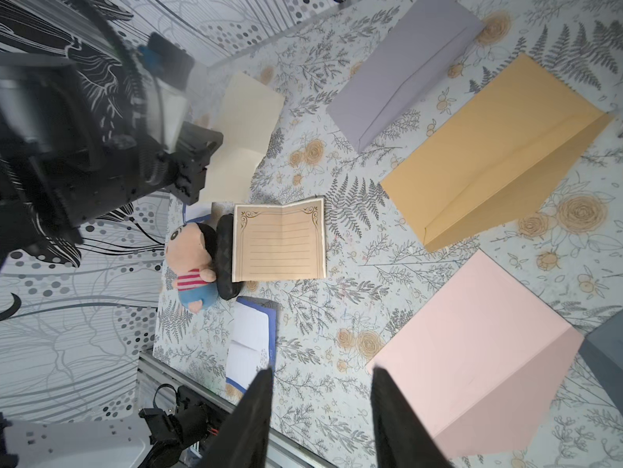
1. What's the z-distance of the spot at column 176, row 406 from the camera?
[a] 0.618 meters [b] 0.359 meters
a
2. in the picture how much farther away the spot at column 511, row 332 is than the spot at column 13, row 227
[a] 0.047 meters [b] 0.091 meters [c] 0.025 meters
b
3. In terms of distance to the camera, which is greater: the spot at column 470, row 273 or the spot at column 73, row 38?
[a] the spot at column 470, row 273 [b] the spot at column 73, row 38
b
4. Check whether the distance from the camera to the spot at column 600, row 228 is below 0.6 meters.
[a] No [b] Yes
b
5. What's the distance from my viewpoint to the spot at column 563, row 178?
[a] 0.420 meters [b] 0.179 meters [c] 0.274 meters
c
